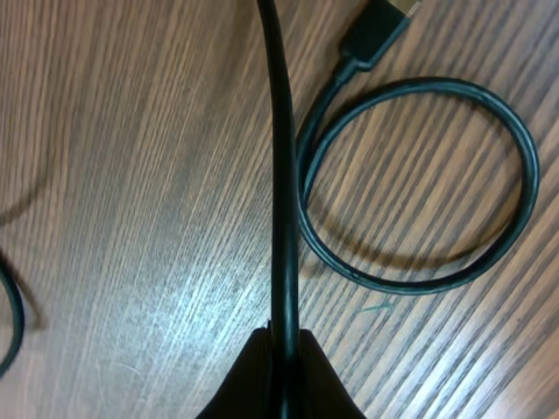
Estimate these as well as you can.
- Could you tell me how far apart the round coil at (418, 189) and point (551, 148) really are, in inches? Leave out the unit.
= 1.9
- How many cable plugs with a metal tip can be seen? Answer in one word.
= One
- depth of point (108, 315) relative to point (506, 156), how much more
Answer in inches. Leave out the unit.
= 2.7
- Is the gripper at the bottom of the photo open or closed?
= The gripper looks closed.
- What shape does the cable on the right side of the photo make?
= A round loop
- Please report the distance between the lens and point (84, 137). Answer in inches. Leave out the unit.
= 6.8
